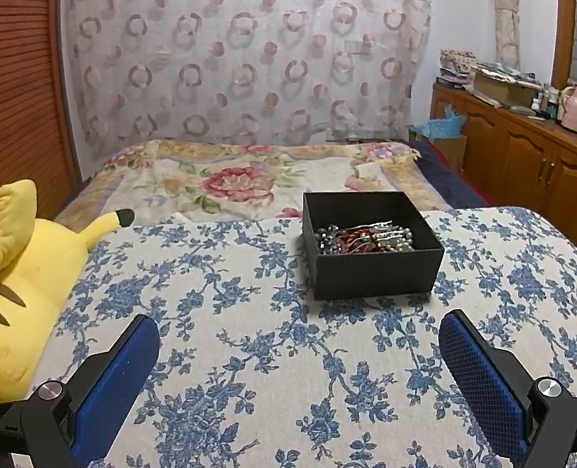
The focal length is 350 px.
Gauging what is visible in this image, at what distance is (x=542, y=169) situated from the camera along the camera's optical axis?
4.199 feet

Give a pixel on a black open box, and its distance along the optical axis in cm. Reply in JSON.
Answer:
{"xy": [377, 272], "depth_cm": 32.4}

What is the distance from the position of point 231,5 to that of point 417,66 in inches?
49.06

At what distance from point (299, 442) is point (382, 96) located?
88.08 inches

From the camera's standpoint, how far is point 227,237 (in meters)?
0.435

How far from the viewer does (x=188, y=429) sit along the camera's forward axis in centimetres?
22.3

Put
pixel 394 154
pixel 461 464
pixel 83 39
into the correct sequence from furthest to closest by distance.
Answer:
pixel 83 39 → pixel 394 154 → pixel 461 464

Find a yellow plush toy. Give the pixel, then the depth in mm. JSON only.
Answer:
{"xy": [11, 303], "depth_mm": 428}

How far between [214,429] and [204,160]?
128.1 centimetres

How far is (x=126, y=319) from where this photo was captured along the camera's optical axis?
312 millimetres

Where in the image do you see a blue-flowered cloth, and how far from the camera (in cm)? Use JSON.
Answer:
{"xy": [255, 399], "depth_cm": 24.9}

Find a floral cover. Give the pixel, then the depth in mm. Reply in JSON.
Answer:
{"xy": [244, 178], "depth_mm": 1256}

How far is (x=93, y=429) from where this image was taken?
0.063 meters

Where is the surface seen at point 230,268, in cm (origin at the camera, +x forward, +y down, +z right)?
(38.5, 3.8, -6.5)

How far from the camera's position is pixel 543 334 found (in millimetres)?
280

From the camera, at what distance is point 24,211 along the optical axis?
488mm

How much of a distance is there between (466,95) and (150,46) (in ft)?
6.363

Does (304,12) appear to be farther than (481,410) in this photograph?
Yes

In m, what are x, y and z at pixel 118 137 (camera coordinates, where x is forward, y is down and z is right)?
(2.025, -0.615, -1.113)

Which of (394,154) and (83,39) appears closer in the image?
(394,154)

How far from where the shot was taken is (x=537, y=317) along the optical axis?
0.300m
